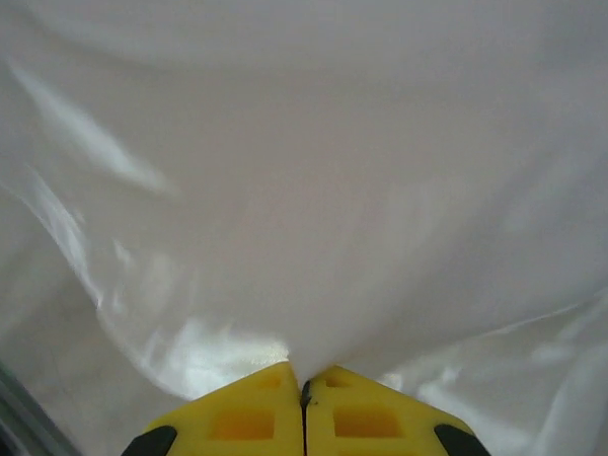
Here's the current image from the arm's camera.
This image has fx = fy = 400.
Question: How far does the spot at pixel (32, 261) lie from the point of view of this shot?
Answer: The spot at pixel (32, 261) sits 42 centimeters from the camera.

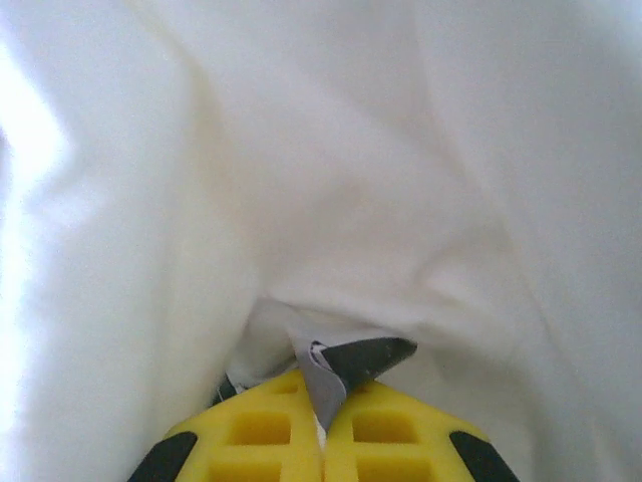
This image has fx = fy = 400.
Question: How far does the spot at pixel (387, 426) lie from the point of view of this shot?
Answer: The spot at pixel (387, 426) sits 7 centimeters from the camera.

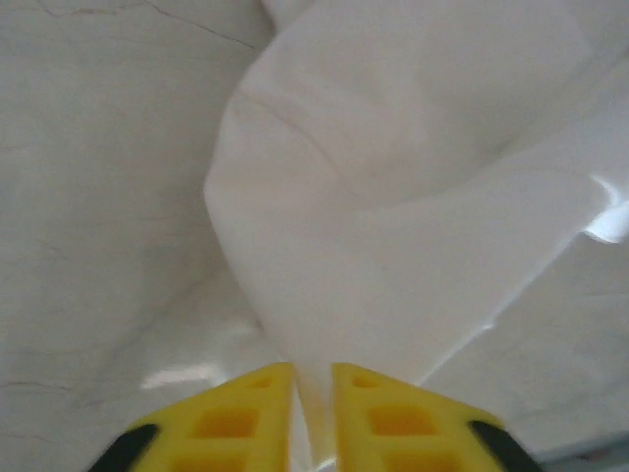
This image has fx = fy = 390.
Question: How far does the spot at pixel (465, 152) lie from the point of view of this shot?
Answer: The spot at pixel (465, 152) sits 19 centimeters from the camera.

